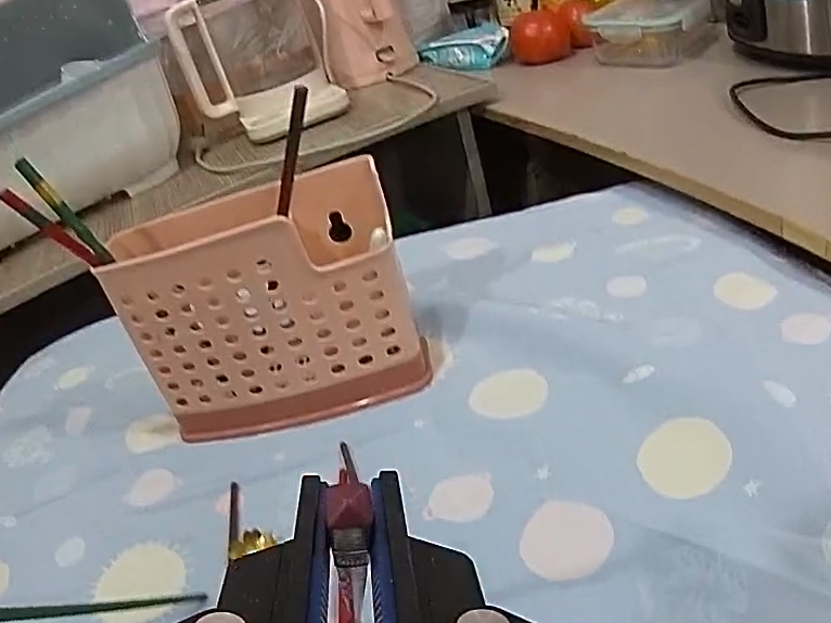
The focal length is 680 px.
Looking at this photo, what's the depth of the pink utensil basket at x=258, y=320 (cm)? 41.2
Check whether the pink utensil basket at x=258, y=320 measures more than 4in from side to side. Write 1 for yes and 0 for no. 1
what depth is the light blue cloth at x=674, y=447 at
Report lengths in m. 0.331
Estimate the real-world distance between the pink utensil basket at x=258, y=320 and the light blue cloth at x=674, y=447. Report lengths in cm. 25.5
